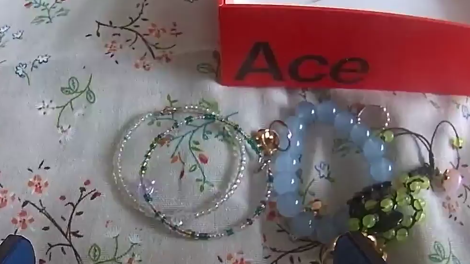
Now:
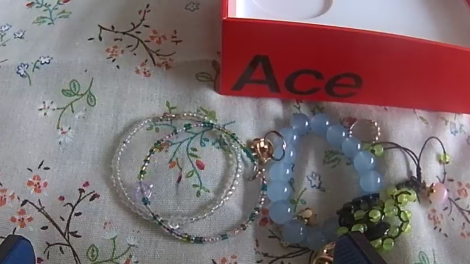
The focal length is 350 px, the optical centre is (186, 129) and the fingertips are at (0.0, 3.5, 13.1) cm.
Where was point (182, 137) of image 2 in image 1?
[183, 131]
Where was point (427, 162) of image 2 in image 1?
[440, 148]
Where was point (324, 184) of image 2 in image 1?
[333, 174]
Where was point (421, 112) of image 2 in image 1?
[431, 95]
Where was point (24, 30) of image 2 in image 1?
[22, 30]
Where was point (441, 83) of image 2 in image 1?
[450, 64]
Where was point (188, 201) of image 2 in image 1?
[192, 196]
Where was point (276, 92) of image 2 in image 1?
[280, 81]
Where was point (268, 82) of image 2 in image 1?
[271, 70]
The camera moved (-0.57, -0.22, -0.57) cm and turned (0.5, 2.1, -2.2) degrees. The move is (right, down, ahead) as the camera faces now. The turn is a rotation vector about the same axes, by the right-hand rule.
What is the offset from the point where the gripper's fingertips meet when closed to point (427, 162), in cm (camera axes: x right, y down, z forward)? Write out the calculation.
In image 1: (440, 148)
Lens distortion: too large to triangulate
Depth by eye ≈ 16.7 cm
Right of the camera ≈ 14.0 cm
Down from the camera ≈ 1.9 cm
From the fingertips = (right, down, depth) - fingertips = (14.0, 1.9, 16.7) - (0.0, 3.5, 13.1) = (14.0, -1.6, 3.6) cm
Between the fingers? no
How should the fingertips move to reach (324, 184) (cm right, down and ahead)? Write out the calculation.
In image 1: (333, 174)
Lens distortion: too large to triangulate
Depth by eye ≈ 17.3 cm
Right of the camera ≈ 7.3 cm
Down from the camera ≈ 2.9 cm
From the fingertips = (right, down, depth) - fingertips = (7.3, 2.9, 17.3) - (0.0, 3.5, 13.1) = (7.3, -0.6, 4.2) cm
Between the fingers? no
